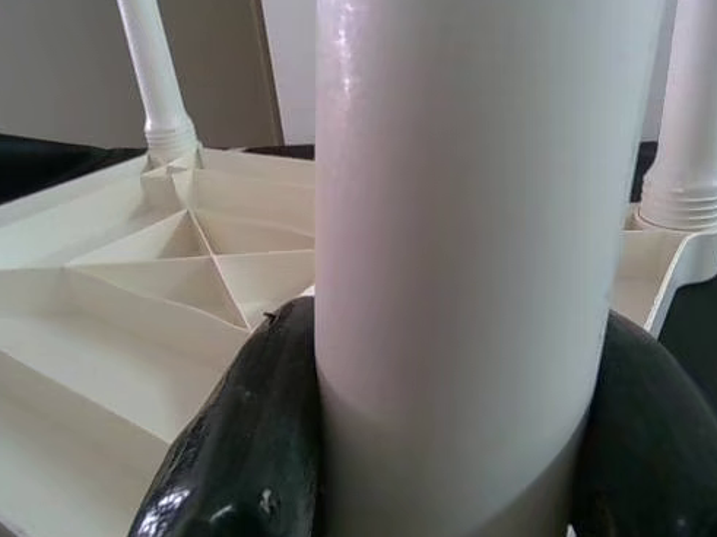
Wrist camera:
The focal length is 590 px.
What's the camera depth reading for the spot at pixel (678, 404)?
0.061m
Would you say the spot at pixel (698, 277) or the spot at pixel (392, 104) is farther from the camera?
The spot at pixel (698, 277)
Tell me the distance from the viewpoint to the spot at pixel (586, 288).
0.061m
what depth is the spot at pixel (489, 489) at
0.064m
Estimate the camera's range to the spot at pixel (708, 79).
0.290m
